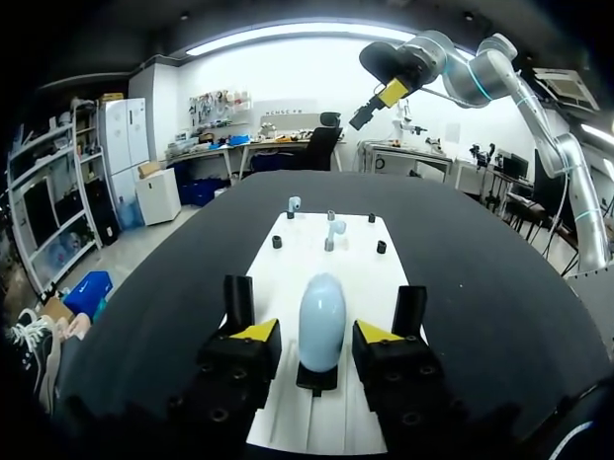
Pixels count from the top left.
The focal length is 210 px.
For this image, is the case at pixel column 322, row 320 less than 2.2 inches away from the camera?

nope

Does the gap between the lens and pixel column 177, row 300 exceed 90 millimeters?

yep

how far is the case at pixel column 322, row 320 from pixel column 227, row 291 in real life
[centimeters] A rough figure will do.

8 centimeters

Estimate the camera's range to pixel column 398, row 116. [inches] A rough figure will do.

86 inches

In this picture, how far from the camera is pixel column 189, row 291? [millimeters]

186 millimeters

